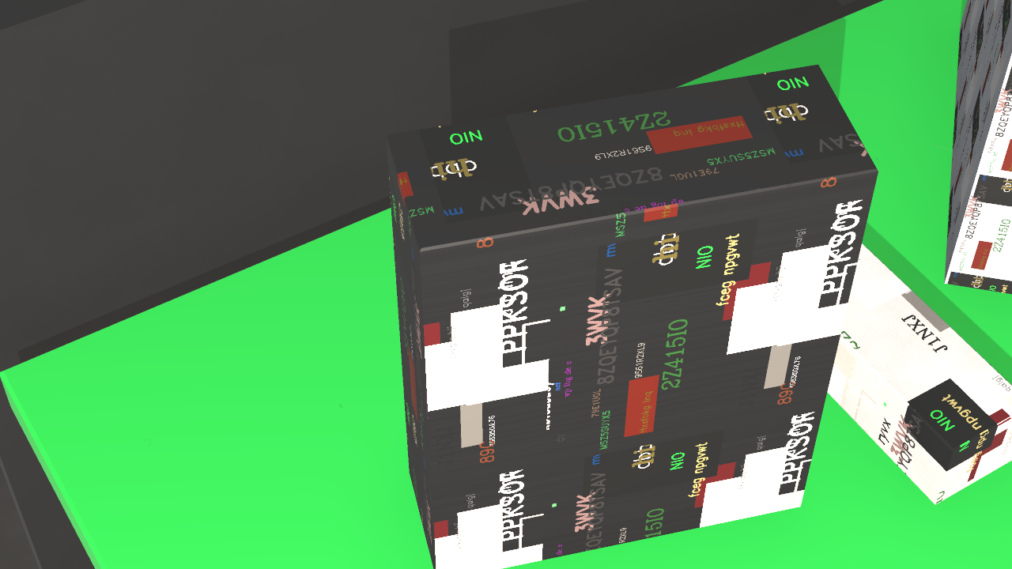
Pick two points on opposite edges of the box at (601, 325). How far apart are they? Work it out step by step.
Physical span ≈ 17.4 cm
Edge pixels: (401, 358), (852, 285)
Span in pixels = √((852 − 401)² + (358 − 285)²) = 457 px
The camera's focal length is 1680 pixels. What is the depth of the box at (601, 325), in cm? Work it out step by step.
Depth = focal length × physical span / span in pixels = 1680 × 17.4 / 457 = 64.0 cm
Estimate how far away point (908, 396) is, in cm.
72.1
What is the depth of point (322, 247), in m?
0.833
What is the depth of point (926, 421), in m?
0.712
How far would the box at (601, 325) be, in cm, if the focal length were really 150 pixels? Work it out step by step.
Depth = focal length × physical span / span in pixels = 150 × 17.4 / 457 = 5.7 cm
